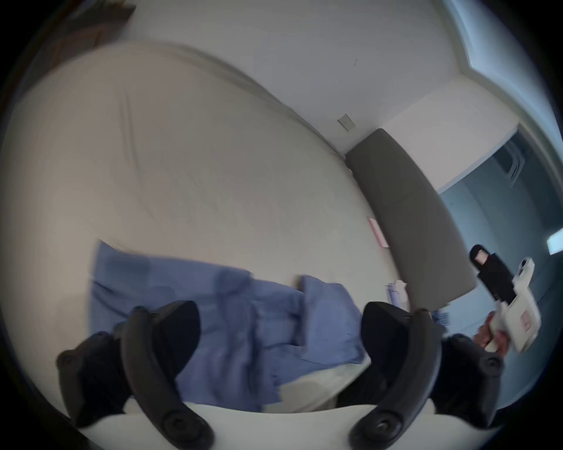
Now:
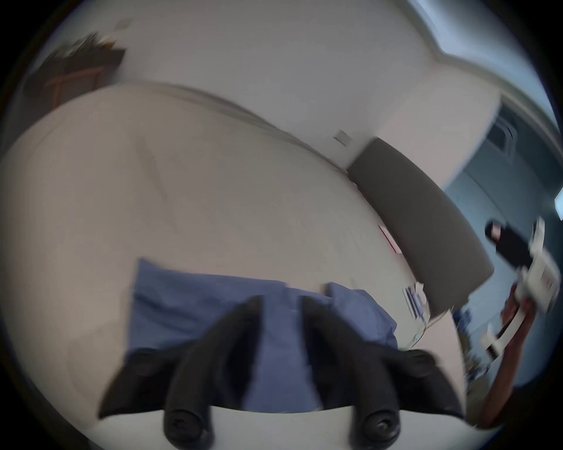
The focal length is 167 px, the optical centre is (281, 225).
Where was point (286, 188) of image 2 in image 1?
[274, 167]
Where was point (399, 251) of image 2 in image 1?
[386, 245]
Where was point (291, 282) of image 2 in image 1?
[262, 272]
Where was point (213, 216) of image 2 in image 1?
[186, 193]
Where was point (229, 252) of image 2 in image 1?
[197, 235]
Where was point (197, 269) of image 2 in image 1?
[161, 252]
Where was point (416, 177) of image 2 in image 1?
[415, 176]
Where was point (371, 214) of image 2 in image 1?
[363, 204]
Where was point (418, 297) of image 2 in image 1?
[397, 295]
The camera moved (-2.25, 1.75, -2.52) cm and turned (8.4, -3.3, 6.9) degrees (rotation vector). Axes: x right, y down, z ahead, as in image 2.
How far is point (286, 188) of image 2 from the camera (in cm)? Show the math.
In image 1: (274, 167)
Lens distortion: small
With the camera's turn undone = (274, 167) rotated by (-8.4, 3.3, -6.9) degrees = (278, 194)
Disparity in x = 278 − 286 = -8 px, too small to triangulate
Depth by eye ≈ 49.6 cm
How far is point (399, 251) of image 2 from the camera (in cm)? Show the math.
In image 1: (386, 245)
Lens distortion: too large to triangulate
Depth by eye ≈ 88.9 cm
